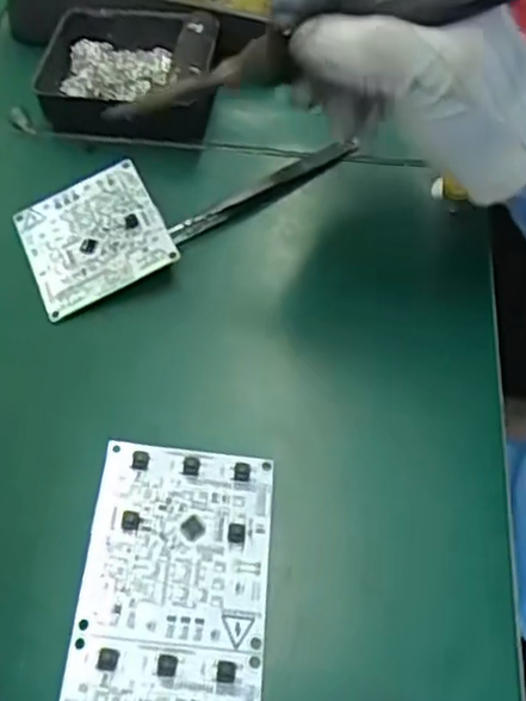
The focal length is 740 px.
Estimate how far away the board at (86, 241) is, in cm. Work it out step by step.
Endpoints: (30, 269), (156, 206)
Real size: about 6.9 cm
Size in the image = sqrt((156 - 30)^2 + (269 - 206)^2) = 141 px
Depth = focal length * real size / size in the image = 740 * 6.9 / 141 = 36.2 cm
